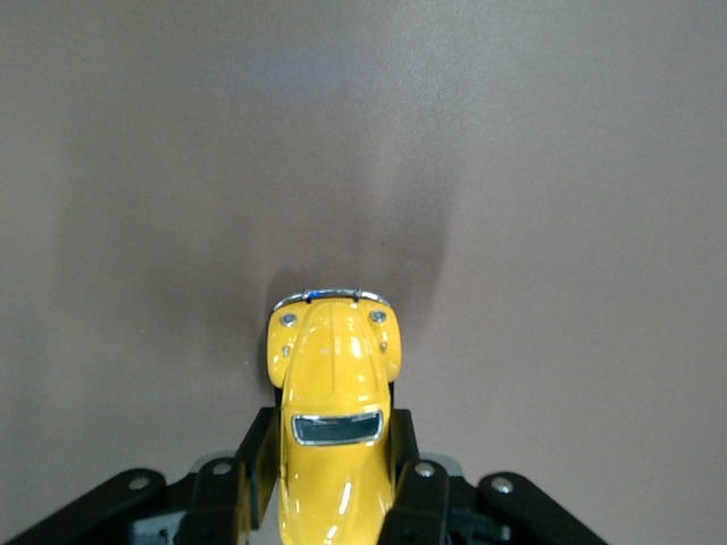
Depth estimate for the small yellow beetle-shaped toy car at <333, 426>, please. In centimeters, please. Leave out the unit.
13.4
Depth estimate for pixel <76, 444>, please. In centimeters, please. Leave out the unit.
15.4
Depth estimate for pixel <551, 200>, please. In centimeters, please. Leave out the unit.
16.4
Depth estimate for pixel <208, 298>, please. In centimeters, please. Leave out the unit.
15.2
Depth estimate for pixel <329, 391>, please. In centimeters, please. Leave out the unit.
13.5
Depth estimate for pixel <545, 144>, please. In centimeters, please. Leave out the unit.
16.0
